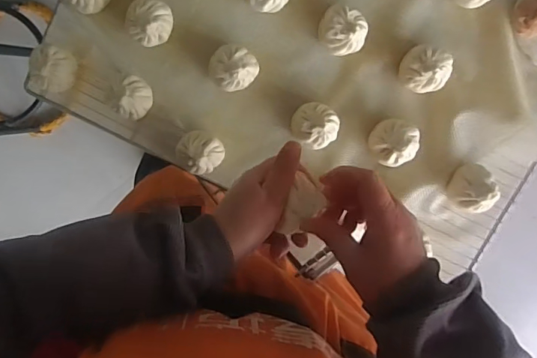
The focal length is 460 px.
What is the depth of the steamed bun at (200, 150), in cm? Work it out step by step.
Edge pixels: (183, 135), (216, 167)
Actual span ≈ 5.4 cm
Apparent span = √((216 - 183)² + (167 - 135)²) = 46 px
Depth = focal length · actual span / apparent span = 460 · 5.4 / 46 = 54.0 cm
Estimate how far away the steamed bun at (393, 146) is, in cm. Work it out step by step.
Edge pixels: (367, 143), (420, 143)
Actual span ≈ 6.1 cm
Apparent span = 420 - 367 = 53 px
Depth = focal length · actual span / apparent span = 460 · 6.1 / 53 = 52.9 cm
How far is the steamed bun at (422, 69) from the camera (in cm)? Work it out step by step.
Edge pixels: (398, 69), (453, 69)
Actual span ≈ 6.2 cm
Apparent span = 453 - 398 = 55 px
Depth = focal length · actual span / apparent span = 460 · 6.2 / 55 = 51.9 cm
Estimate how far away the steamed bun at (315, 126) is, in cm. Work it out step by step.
Edge pixels: (290, 126), (340, 126)
Actual span ≈ 5.7 cm
Apparent span = 340 - 290 = 50 px
Depth = focal length · actual span / apparent span = 460 · 5.7 / 50 = 52.4 cm
